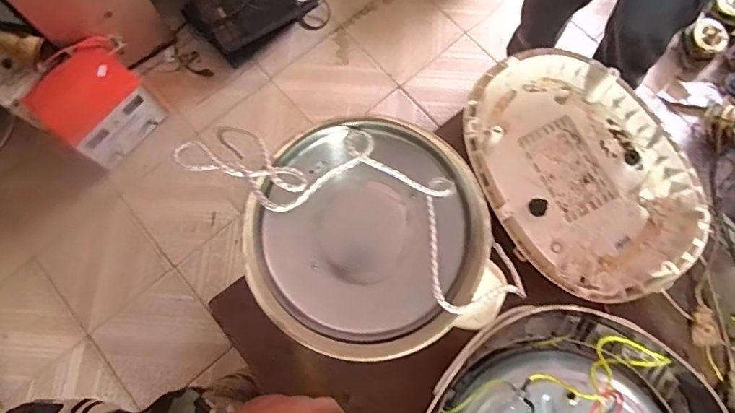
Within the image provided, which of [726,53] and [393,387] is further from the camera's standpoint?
[726,53]

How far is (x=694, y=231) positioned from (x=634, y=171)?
0.105 meters

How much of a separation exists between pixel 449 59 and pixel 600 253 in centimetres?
107.0

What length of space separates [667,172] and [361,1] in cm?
121.3

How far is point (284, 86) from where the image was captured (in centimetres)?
154.5

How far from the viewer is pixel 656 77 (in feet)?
5.150

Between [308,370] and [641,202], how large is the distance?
0.501 m

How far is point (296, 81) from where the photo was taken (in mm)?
1551

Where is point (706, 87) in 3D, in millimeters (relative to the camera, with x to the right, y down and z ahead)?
(1060, -374, 1564)

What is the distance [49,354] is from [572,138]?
1.434 m

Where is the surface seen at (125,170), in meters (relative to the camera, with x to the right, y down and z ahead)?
(-0.716, -0.108, 1.482)

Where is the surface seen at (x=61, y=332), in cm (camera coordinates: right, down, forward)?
(-84.6, 34.9, 138.3)

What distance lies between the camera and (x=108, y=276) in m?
1.412

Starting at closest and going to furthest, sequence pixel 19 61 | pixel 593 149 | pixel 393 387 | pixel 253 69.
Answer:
pixel 393 387 → pixel 593 149 → pixel 19 61 → pixel 253 69

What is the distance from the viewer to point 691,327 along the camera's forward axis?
2.091 ft

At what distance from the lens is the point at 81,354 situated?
4.457 feet

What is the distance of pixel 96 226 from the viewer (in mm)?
1448

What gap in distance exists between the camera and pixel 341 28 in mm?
1595

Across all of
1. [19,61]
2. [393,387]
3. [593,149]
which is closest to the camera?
[393,387]

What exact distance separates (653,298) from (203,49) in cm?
139.5

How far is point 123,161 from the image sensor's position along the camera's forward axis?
4.824ft

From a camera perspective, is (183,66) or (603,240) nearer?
(603,240)
